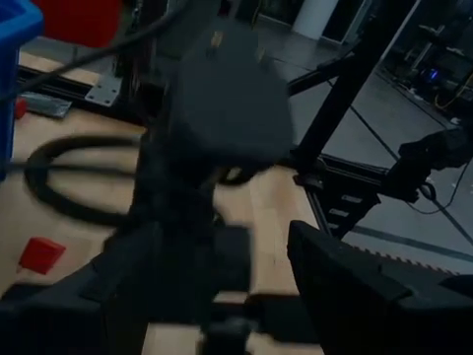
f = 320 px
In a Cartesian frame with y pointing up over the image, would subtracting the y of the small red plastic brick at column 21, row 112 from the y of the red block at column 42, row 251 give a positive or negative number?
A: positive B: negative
B
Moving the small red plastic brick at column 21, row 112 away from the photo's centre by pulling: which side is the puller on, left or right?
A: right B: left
B
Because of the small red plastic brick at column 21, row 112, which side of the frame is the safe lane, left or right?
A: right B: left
A
